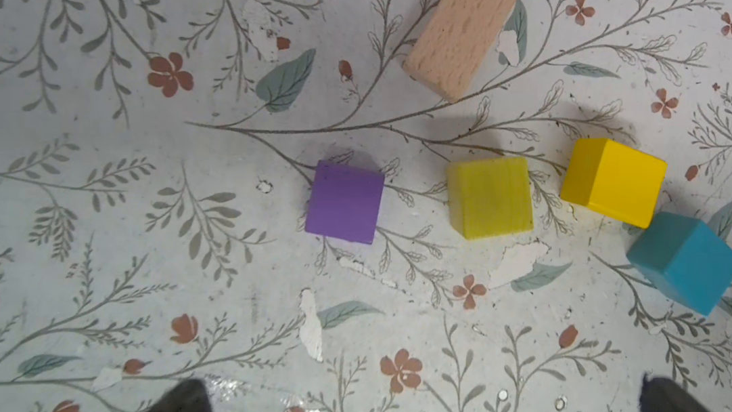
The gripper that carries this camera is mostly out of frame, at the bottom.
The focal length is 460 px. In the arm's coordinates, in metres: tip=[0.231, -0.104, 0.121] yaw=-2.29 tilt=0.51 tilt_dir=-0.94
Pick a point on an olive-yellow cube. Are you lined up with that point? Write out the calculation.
Olive-yellow cube: at (490, 198)
Where the gripper would land: (396, 268)
Error right in the image ≈ 0.038 m
Error up in the image ≈ 0.033 m
Image right, in the arm's axes = (cos(yaw), sin(yaw)) = (cos(-2.29), sin(-2.29)) = (-0.659, -0.752)
Image up, in the arm's axes = (-sin(yaw), cos(yaw)) = (0.752, -0.659)
Move = error right · image right + error up · image up = 0.038 · (-0.659, -0.752) + 0.033 · (0.752, -0.659) = (0.000, -0.050) m
Goal = tip + move = (0.231, -0.104) + (0.000, -0.050) = (0.231, -0.154) m
Distance to move = √(0.000² + (-0.050)²) = 0.050 m
Lined up (within 0.02 m)? 0.050 ≥ 0.02, so no
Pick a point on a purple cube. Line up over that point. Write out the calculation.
Purple cube: at (345, 201)
Where the gripper would land: (396, 268)
Error right in the image ≈ -0.023 m
Error up in the image ≈ 0.031 m
Image right, in the arm's axes = (cos(yaw), sin(yaw)) = (cos(-2.29), sin(-2.29)) = (-0.659, -0.752)
Image up, in the arm's axes = (-sin(yaw), cos(yaw)) = (0.752, -0.659)
Move = error right · image right + error up · image up = -0.023 · (-0.659, -0.752) + 0.031 · (0.752, -0.659) = (0.038, -0.003) m
Goal = tip + move = (0.231, -0.104) + (0.038, -0.003) = (0.269, -0.107) m
Distance to move = √(0.038² + (-0.003)²) = 0.038 m
Lined up already (within 0.02 m)? 0.038 ≥ 0.02, so no
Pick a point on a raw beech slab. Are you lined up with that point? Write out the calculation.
Raw beech slab: at (463, 25)
Where the gripper would land: (396, 268)
Error right in the image ≈ 0.029 m
Error up in the image ≈ 0.105 m
Image right, in the arm's axes = (cos(yaw), sin(yaw)) = (cos(-2.29), sin(-2.29)) = (-0.659, -0.752)
Image up, in the arm's axes = (-sin(yaw), cos(yaw)) = (0.752, -0.659)
Move = error right · image right + error up · image up = 0.029 · (-0.659, -0.752) + 0.105 · (0.752, -0.659) = (0.060, -0.091) m
Goal = tip + move = (0.231, -0.104) + (0.060, -0.091) = (0.291, -0.195) m
Distance to move = √(0.060² + (-0.091)²) = 0.109 m
Lined up (within 0.02 m)? 0.109 ≥ 0.02, so no
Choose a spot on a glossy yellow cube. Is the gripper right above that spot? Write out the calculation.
Glossy yellow cube: at (612, 181)
Where the gripper would land: (396, 268)
Error right in the image ≈ 0.092 m
Error up in the image ≈ 0.039 m
Image right, in the arm's axes = (cos(yaw), sin(yaw)) = (cos(-2.29), sin(-2.29)) = (-0.659, -0.752)
Image up, in the arm's axes = (-sin(yaw), cos(yaw)) = (0.752, -0.659)
Move = error right · image right + error up · image up = 0.092 · (-0.659, -0.752) + 0.039 · (0.752, -0.659) = (-0.031, -0.095) m
Goal = tip + move = (0.231, -0.104) + (-0.031, -0.095) = (0.200, -0.199) m
Distance to move = √((-0.031)² + (-0.095)²) = 0.100 m
Lined up (within 0.02 m)? 0.100 ≥ 0.02, so no
